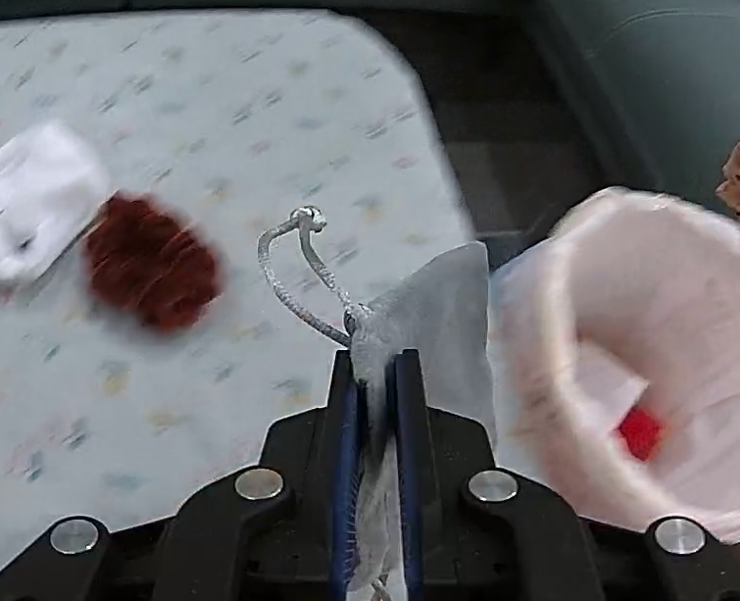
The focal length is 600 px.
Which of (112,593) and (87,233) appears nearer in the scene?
(112,593)

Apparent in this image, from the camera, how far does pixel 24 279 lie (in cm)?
31.1

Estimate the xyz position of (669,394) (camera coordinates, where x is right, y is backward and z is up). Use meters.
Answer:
(0.274, -0.505, -0.094)

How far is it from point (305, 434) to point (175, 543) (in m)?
0.032

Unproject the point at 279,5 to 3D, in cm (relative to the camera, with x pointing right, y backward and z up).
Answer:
(-14.5, -86.1, 45.9)

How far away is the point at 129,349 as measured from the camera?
0.310 metres

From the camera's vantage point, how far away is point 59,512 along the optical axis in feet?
0.854

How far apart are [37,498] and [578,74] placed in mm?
863

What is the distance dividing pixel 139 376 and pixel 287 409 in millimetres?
81

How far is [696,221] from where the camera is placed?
419 millimetres

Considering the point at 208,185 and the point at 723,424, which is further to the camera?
the point at 723,424

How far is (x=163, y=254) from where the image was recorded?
1.041ft

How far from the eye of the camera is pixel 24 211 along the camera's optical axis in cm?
30.9

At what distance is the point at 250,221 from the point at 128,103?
0.134 meters

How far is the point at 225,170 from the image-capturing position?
0.379m

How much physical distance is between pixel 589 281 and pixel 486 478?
0.440 meters

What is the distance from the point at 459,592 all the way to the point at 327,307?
0.282 metres

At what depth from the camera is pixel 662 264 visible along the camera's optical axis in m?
0.460

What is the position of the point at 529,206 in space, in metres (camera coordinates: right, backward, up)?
(0.279, -1.019, 0.160)

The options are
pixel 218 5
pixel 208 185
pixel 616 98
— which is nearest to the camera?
pixel 208 185

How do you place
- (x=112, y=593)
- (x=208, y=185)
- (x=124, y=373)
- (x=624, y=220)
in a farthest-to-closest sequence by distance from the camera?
(x=624, y=220), (x=208, y=185), (x=124, y=373), (x=112, y=593)

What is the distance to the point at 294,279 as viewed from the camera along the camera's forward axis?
352 mm
